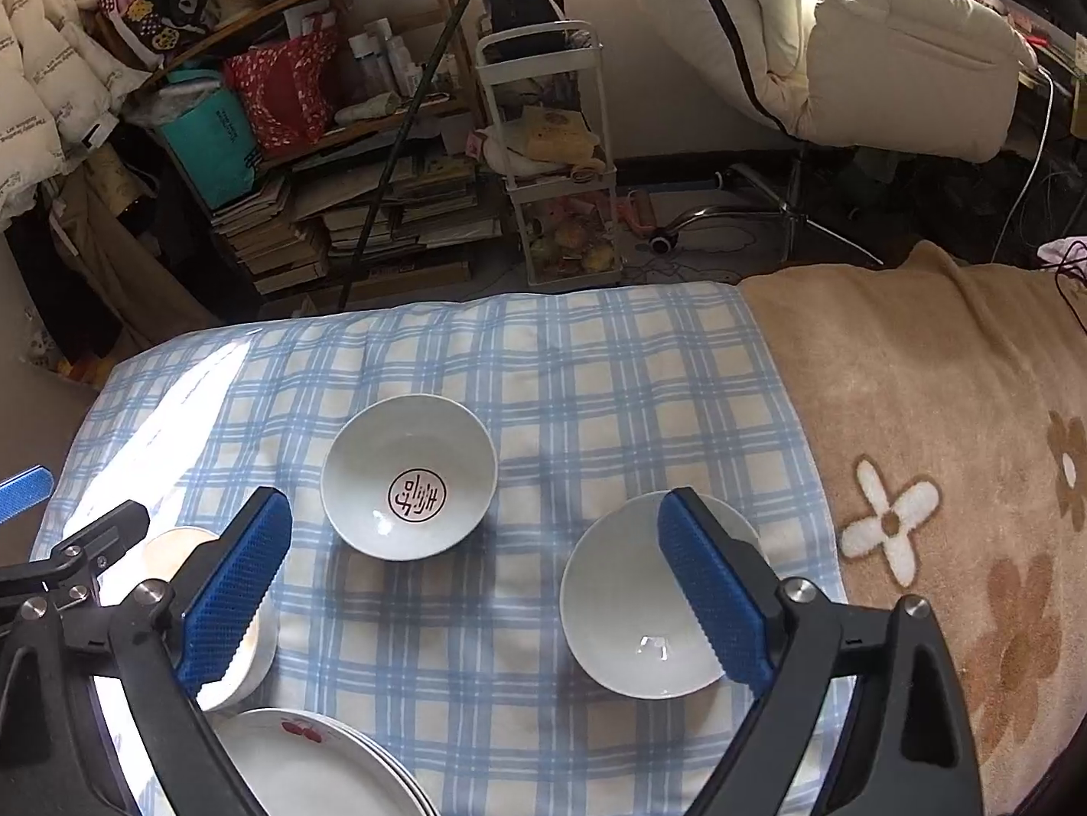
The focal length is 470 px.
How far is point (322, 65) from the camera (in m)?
0.791
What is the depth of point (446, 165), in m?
0.974
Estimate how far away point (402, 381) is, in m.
0.402
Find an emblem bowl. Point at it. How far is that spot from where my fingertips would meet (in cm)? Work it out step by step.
Where the fingertips would meet: at (478, 490), depth ≈ 12.9 cm
Emblem bowl: at (408, 476), depth ≈ 33.1 cm
Ahead = object depth − fingertip depth = 33.1 − 12.9 = 20.2 cm
Right of the fingertips ≈ -4.9 cm
Down from the fingertips ≈ 4.7 cm
Distance = √(ahead² + right² + down²) = √(20.2² + (-4.9)² + 4.7²) = 21.3 cm
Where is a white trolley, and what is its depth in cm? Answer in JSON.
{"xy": [553, 159], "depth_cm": 74.8}
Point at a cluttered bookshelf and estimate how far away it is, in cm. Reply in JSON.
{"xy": [339, 159], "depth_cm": 96.9}
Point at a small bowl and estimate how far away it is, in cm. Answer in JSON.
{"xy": [638, 608], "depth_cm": 23.7}
